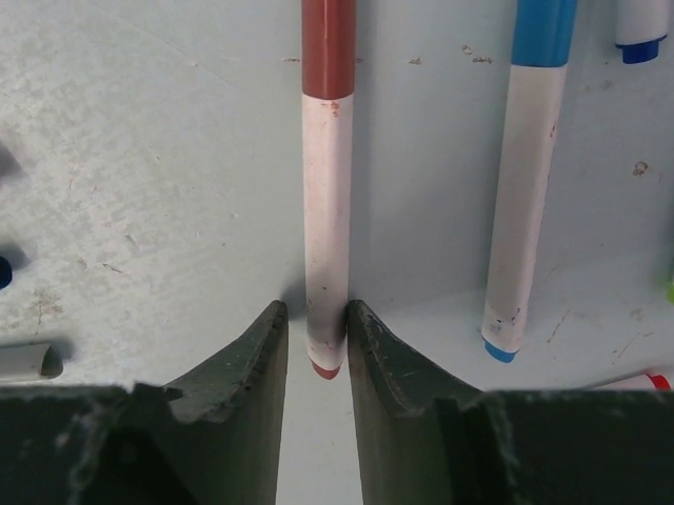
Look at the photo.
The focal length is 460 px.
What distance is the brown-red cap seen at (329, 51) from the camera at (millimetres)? 100 millimetres
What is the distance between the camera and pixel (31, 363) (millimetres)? 151 millimetres
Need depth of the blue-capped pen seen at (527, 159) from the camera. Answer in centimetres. 11.6 centimetres
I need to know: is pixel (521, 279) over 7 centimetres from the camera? Yes
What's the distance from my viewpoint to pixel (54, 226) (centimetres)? 13.2 centimetres
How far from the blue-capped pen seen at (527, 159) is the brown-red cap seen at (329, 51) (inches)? 2.2 inches
